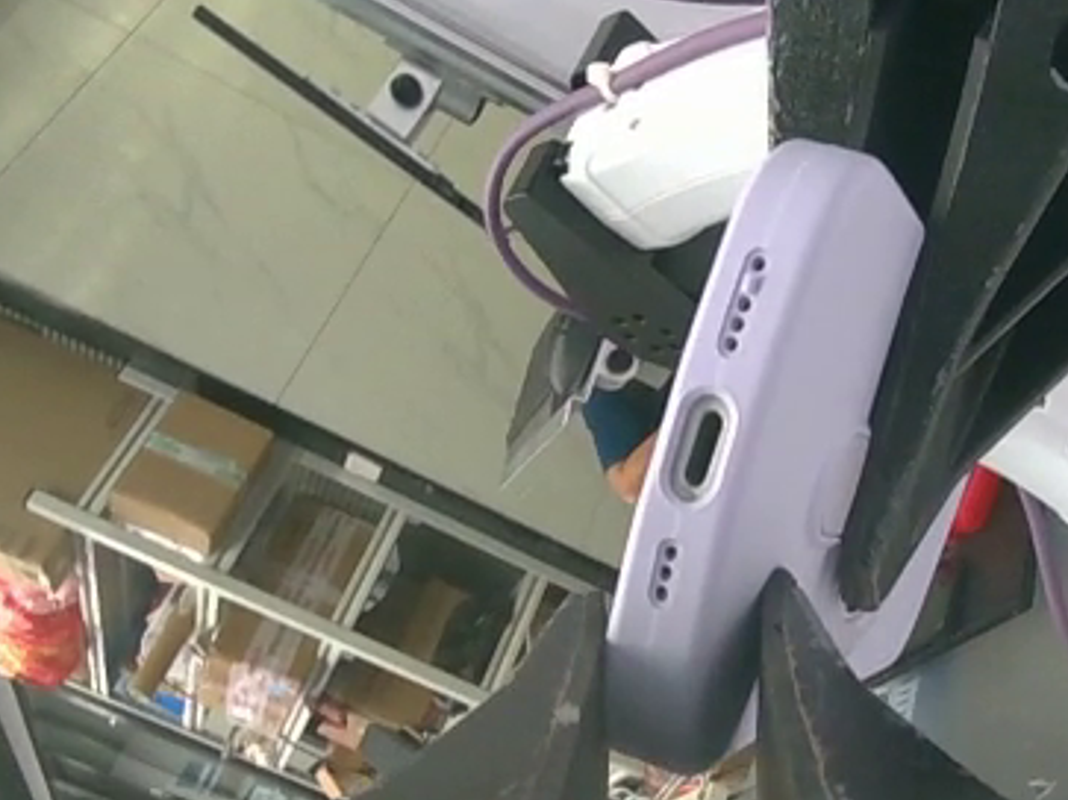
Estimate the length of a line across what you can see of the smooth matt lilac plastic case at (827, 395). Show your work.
Actual size: about 7.2 cm
Edge pixels: (723, 753), (890, 180)
Apparent size = sqrt((890 - 723)^2 + (753 - 180)^2) = 597 px
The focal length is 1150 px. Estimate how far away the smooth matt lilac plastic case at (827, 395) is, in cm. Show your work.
Distance from the camera = focal length * actual size / apparent size = 1150 * 7.2 / 597 = 13.9 cm
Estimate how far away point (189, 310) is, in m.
2.813
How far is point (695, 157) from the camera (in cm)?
38.5
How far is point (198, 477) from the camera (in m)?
2.652
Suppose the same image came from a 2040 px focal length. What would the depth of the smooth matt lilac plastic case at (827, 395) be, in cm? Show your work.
Distance from the camera = focal length * actual size / apparent size = 2040 * 7.2 / 597 = 24.6 cm
